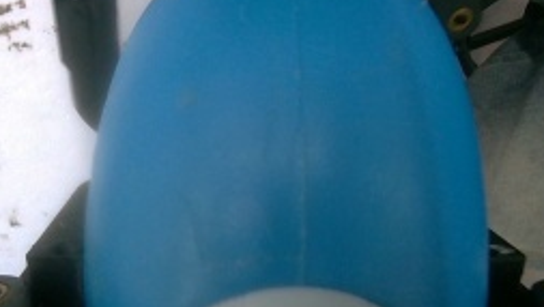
Input: Depth of point (x=482, y=89) from the viewer (mm)? Roughly is fine.
Output: 450 millimeters
Input: 200 millimeters: is point (x=441, y=177) farther than that from the camera? True or false?
Output: false
Input: From the camera, how far is point (x=203, y=196) (mm)? Roughly is fine.
Output: 67 millimeters
Input: So how far away from us is point (x=226, y=134) in this picture (mm)? Roughly is fine.
Output: 68 millimeters
Input: How far back from the lens is point (x=420, y=80) (mm)? Roughly is fine.
Output: 75 millimeters
Input: depth from camera for point (x=147, y=172)
I need it in mm. Roughly is fine.
Output: 68 millimeters
Input: Estimate, in the real 3D scene, the distance from point (x=203, y=196) to point (x=441, y=177). I need it in mm. Roughly is fine.
Output: 35 millimeters
Input: how far is point (x=420, y=80) from point (x=420, y=265) in real life
I need it in mm. Roughly is fine.
Output: 27 millimeters
